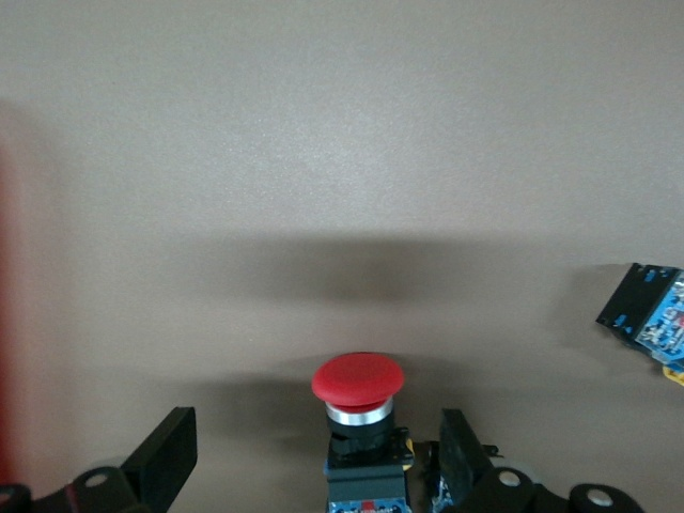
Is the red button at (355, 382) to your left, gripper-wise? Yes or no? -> No
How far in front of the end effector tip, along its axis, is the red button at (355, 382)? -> 0.006 m
